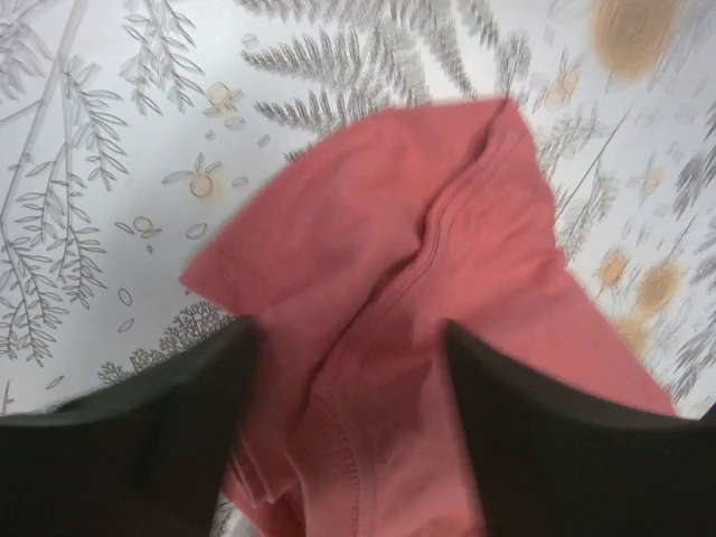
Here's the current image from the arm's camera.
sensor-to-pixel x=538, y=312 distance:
0.18 meters
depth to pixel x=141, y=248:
0.17 meters
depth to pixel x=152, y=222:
0.17 meters
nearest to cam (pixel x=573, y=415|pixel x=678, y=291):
Pixel x=573, y=415
